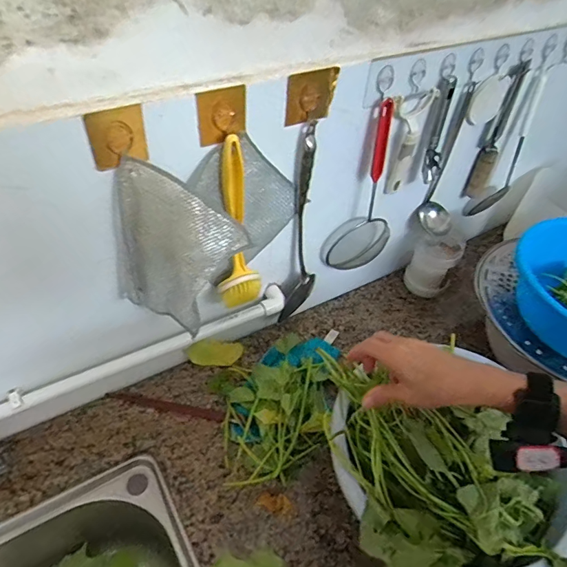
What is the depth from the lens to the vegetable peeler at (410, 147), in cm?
68.3
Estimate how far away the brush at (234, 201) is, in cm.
58.6
